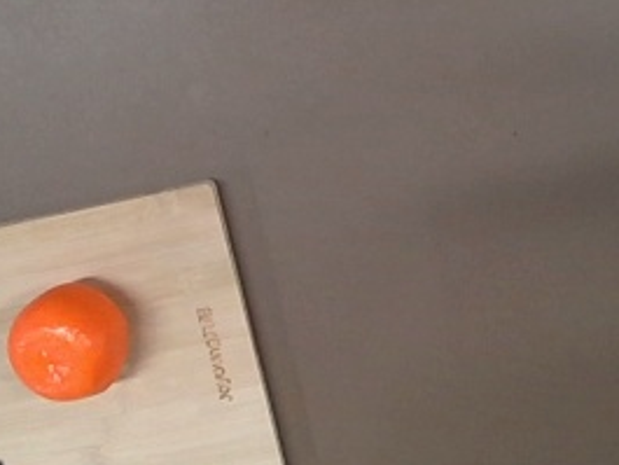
width check, the orange at pixel (68, 337) vs 40 millimetres: is it wider
Return a boolean. Answer: true
What's the distance from my viewpoint to the orange at pixel (68, 337)? No need to be exact. Answer: ~561 millimetres
